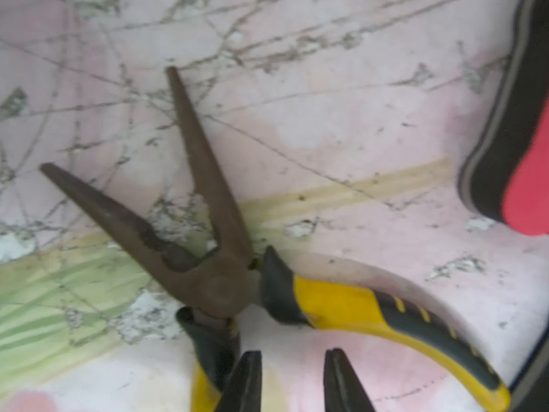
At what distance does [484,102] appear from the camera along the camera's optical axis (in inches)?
3.57

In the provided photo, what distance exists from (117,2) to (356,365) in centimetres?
13.4

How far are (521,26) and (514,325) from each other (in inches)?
3.82

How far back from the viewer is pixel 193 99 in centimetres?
9.1

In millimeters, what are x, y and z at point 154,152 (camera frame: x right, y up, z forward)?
(-36, 15, 95)

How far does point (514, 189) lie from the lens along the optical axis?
7.6 cm

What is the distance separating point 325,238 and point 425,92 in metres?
0.053

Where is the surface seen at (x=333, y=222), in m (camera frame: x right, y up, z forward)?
(0.020, -0.005, 0.100)

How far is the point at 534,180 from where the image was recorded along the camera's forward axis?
7.6 centimetres

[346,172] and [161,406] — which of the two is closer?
[346,172]

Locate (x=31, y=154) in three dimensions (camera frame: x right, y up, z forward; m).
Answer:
(-0.072, 0.015, 0.095)

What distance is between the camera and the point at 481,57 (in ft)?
0.287

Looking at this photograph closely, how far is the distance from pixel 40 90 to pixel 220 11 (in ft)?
0.183

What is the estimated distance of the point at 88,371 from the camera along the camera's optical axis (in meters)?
0.113

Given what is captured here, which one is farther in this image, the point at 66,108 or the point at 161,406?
the point at 161,406

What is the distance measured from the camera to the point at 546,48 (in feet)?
0.239

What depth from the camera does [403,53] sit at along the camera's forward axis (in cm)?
8.7

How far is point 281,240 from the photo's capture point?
0.102m

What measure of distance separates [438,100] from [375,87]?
0.067 ft

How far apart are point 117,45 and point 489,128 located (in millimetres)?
113

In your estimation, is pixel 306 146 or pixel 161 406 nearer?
pixel 306 146
